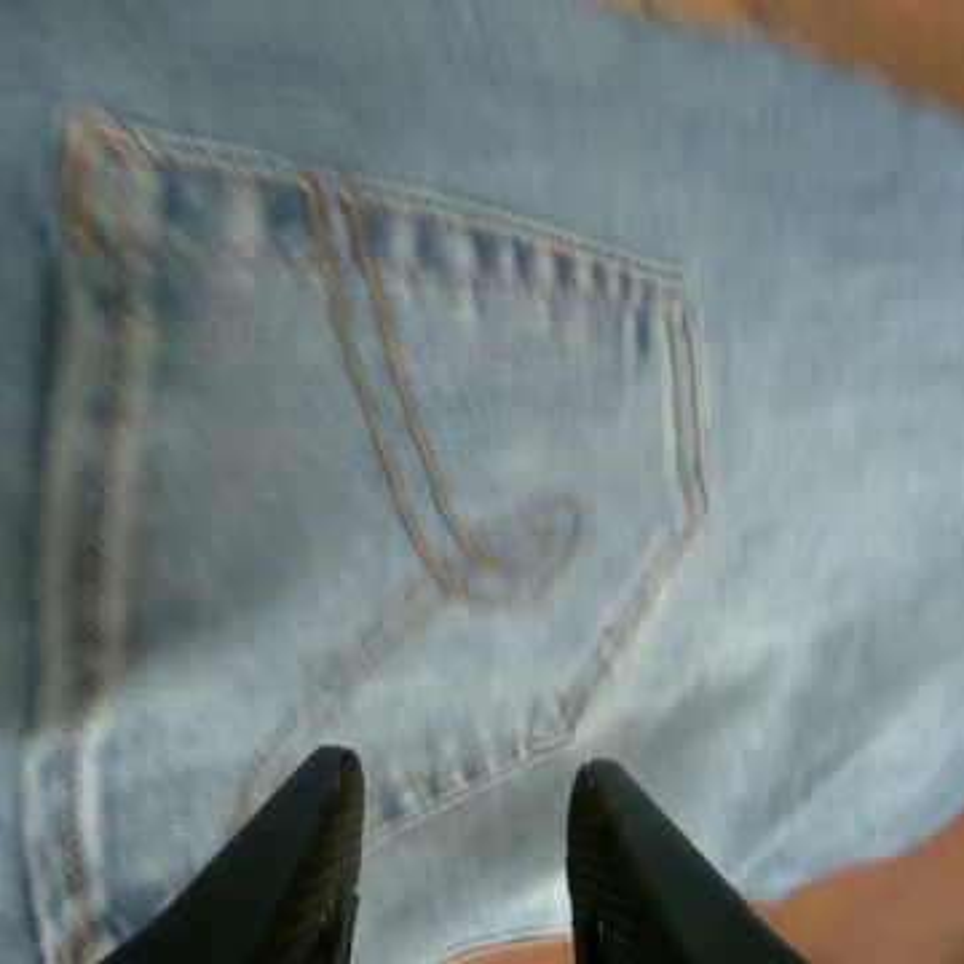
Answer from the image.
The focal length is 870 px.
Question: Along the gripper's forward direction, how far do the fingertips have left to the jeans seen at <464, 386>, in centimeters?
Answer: 8.4 cm.

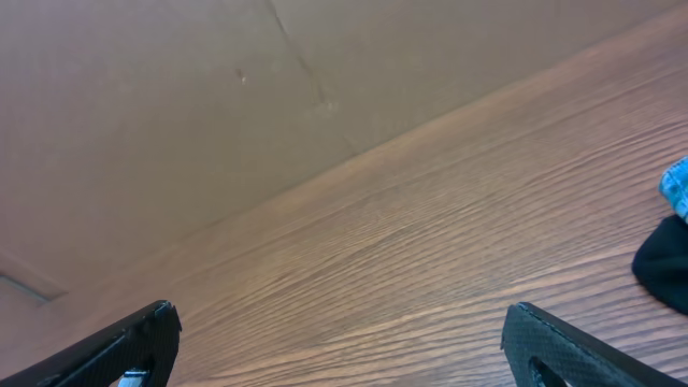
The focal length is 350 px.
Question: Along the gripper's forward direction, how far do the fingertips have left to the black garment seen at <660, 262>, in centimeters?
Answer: 11.1 cm.

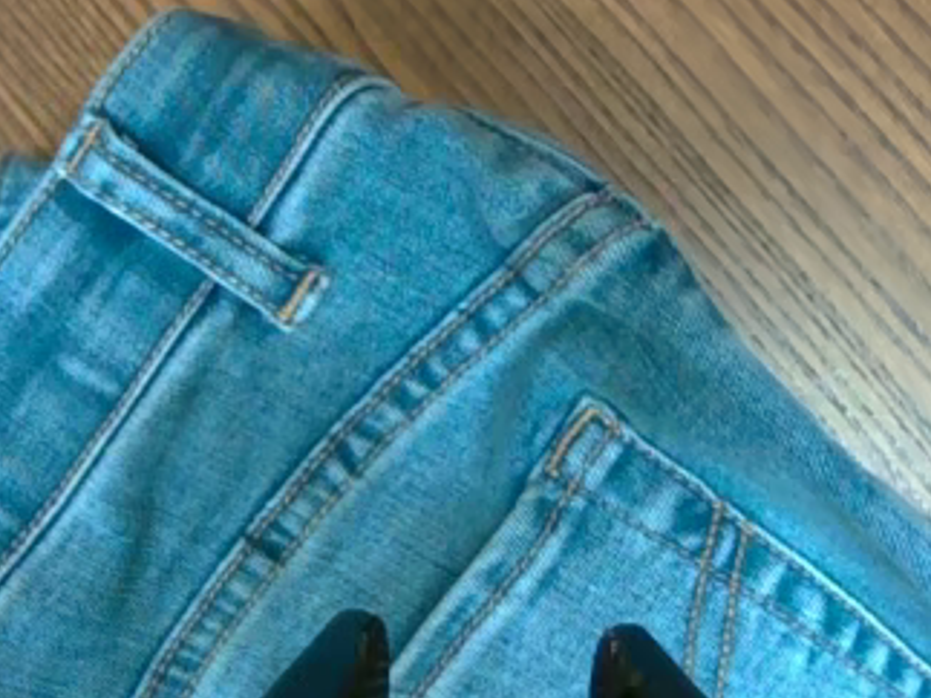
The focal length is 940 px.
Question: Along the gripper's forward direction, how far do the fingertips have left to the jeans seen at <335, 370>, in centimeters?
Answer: 11.4 cm.

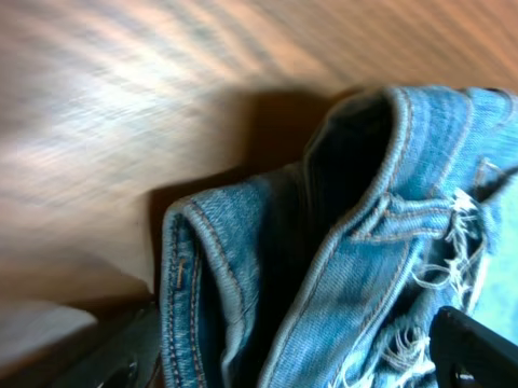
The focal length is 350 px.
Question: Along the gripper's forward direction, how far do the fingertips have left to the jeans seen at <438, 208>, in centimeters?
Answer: 3.5 cm.

